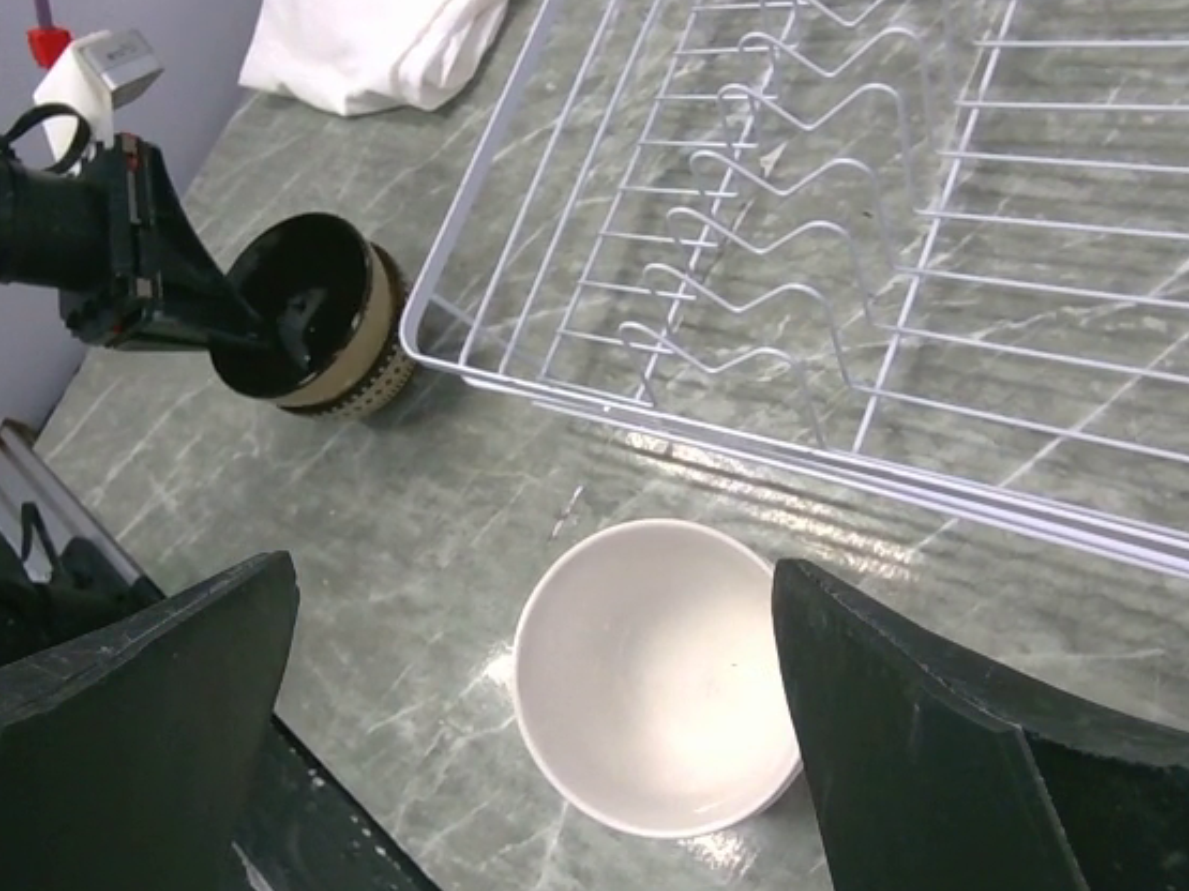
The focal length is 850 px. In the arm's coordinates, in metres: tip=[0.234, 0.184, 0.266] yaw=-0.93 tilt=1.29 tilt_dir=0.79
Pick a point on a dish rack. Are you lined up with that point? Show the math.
Dish rack: pixel (868, 228)
Spot straight below the gripper: (839, 707)
Gap right in the image ≈ 0.042 m
Gap up in the image ≈ 0.229 m
Image right, in the arm's axes = (cos(yaw), sin(yaw)) = (cos(-0.93), sin(-0.93)) = (0.598, -0.802)
Image up, in the arm's axes = (-sin(yaw), cos(yaw)) = (0.802, 0.598)
Move = gap right × image right + gap up × image up = 0.042 × (0.598, -0.802) + 0.229 × (0.802, 0.598) = (0.209, 0.103) m
New position = tip + move = (0.234, 0.184) + (0.209, 0.103) = (0.443, 0.287) m
Length of the move = √(0.209² + 0.103²) = 0.233 m
Lined up (within 0.02 m)? 0.233 ≥ 0.02, so no
